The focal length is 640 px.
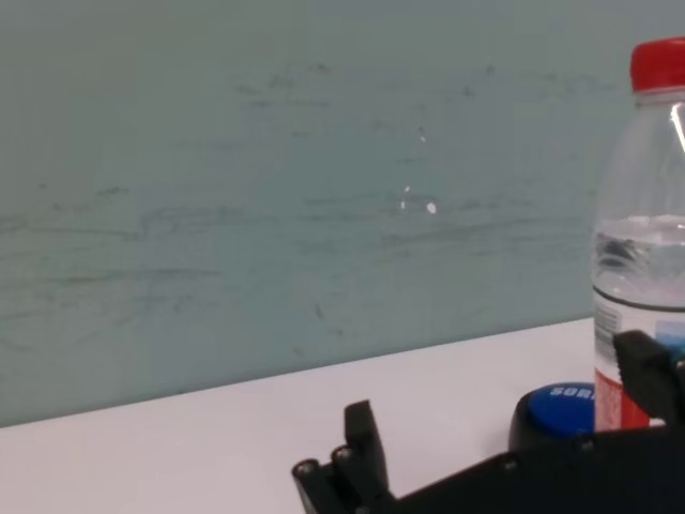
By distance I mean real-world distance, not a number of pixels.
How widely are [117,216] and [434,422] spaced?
0.27m

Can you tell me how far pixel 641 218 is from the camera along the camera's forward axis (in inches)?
9.82

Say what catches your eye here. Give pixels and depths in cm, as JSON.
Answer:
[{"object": "button", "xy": [556, 413], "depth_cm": 36.1}, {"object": "bottle", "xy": [641, 245], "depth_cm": 24.9}]

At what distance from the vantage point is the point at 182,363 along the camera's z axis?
508 mm

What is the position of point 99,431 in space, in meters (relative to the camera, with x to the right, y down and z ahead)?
(-0.178, 0.114, 0.458)

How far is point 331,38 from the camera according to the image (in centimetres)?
48.7

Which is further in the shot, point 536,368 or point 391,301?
point 391,301

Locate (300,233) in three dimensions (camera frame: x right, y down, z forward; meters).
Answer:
(-0.040, -0.028, 0.514)

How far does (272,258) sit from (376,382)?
0.420 ft

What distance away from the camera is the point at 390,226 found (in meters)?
0.54

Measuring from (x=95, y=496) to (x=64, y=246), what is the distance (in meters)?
0.18

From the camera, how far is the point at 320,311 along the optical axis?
0.54 meters

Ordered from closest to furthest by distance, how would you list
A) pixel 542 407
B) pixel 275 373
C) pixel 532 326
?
pixel 542 407 < pixel 275 373 < pixel 532 326

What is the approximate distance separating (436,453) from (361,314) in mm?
172

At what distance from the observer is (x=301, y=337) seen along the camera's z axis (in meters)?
0.54

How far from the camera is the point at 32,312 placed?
0.47 metres

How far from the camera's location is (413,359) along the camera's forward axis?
1.793 feet

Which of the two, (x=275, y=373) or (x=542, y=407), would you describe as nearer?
(x=542, y=407)
